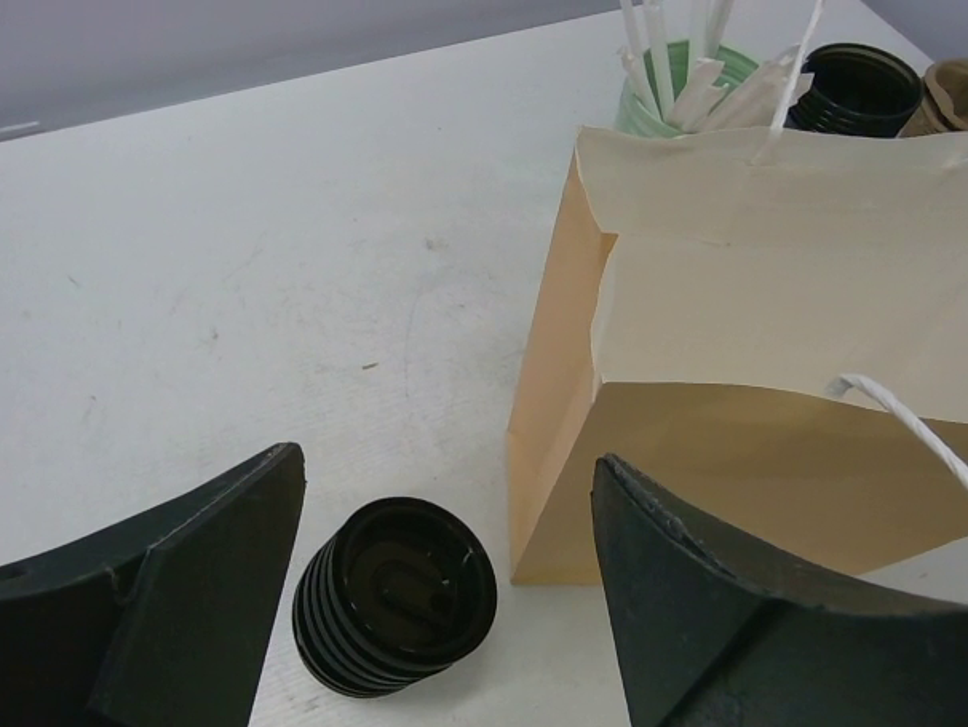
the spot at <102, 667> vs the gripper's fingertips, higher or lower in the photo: Lower.
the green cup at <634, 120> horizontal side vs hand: Right.
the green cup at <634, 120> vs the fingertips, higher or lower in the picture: Higher.
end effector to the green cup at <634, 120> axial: 31.4 cm.
